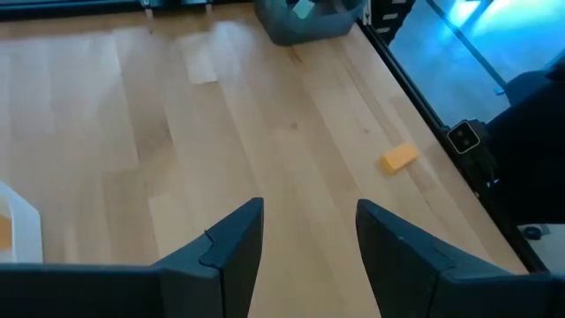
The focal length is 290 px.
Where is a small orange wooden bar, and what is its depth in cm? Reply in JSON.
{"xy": [399, 158], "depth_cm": 45.0}
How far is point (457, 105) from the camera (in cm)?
168.7
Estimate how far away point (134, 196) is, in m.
0.366
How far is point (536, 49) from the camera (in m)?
2.087
